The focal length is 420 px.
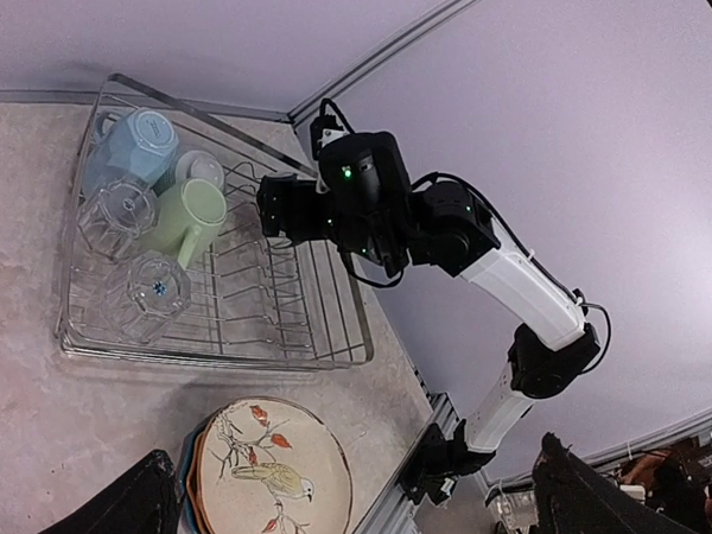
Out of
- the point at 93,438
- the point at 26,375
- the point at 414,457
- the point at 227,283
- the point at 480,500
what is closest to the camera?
the point at 26,375

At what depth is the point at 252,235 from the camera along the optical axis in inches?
24.91

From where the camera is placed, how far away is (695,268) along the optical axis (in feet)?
2.075

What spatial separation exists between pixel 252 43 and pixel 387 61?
1.133ft

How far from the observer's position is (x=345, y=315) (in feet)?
2.477

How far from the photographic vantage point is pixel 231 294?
55.0cm

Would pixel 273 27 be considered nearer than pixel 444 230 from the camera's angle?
No

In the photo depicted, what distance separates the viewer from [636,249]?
0.687 metres

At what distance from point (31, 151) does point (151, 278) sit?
9.72 inches

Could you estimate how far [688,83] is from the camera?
1.869 ft

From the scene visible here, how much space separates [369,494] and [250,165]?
1.910 ft

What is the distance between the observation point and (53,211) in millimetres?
376

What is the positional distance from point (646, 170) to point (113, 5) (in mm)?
893

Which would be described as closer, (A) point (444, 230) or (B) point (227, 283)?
(A) point (444, 230)

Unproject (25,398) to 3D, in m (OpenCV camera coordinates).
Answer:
(-0.297, 0.119, 0.282)

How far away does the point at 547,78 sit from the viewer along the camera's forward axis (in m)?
0.704

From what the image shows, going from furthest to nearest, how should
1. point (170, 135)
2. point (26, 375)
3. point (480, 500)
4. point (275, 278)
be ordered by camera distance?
point (480, 500)
point (275, 278)
point (170, 135)
point (26, 375)

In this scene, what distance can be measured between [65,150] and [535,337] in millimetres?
626

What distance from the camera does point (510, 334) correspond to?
838 mm

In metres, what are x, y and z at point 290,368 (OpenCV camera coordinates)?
(-0.090, 0.140, 0.562)

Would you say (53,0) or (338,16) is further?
(338,16)

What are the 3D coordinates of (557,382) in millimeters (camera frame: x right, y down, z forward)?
(254, 146, 475)

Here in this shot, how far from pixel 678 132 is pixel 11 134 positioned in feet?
3.432
